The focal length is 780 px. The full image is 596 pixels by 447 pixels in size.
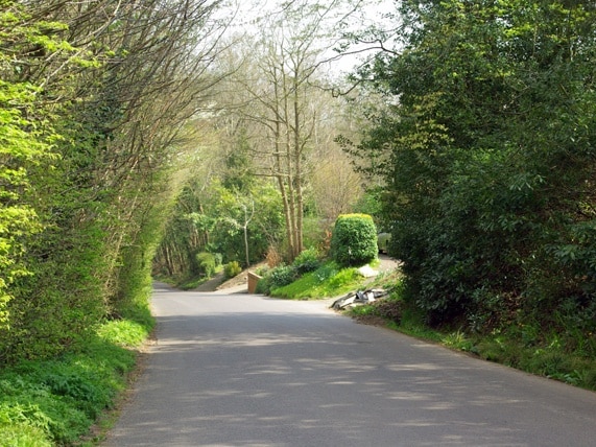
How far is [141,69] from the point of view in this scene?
1428 cm

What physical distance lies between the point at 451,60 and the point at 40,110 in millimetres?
10611

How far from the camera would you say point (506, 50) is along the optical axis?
54.6ft

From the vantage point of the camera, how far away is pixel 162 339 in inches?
731

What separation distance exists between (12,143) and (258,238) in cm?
5071

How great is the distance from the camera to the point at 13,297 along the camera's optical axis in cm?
799

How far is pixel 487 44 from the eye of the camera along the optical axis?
16.3 meters

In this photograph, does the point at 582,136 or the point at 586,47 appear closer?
the point at 582,136

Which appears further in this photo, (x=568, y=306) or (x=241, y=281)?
(x=241, y=281)

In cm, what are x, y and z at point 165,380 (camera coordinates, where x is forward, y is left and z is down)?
(1183, 201, 238)

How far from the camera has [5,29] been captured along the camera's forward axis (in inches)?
282

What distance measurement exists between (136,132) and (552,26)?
8.75 m

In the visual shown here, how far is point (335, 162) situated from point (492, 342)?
35.2 metres

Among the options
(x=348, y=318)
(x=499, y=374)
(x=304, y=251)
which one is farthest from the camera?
(x=304, y=251)

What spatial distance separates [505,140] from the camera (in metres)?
16.0

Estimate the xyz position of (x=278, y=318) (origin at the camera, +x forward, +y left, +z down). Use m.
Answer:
(23.94, 0.61, 2.90)

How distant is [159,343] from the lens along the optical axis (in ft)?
58.6

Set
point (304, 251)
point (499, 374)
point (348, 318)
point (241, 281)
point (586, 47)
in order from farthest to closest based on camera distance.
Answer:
point (241, 281) → point (304, 251) → point (348, 318) → point (586, 47) → point (499, 374)

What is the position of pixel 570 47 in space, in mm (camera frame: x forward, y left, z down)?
(15450, -5403, -3488)

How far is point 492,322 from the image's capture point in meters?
15.7

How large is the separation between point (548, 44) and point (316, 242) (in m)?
31.0

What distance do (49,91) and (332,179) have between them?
38.8 metres

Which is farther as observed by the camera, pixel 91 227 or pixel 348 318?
pixel 348 318
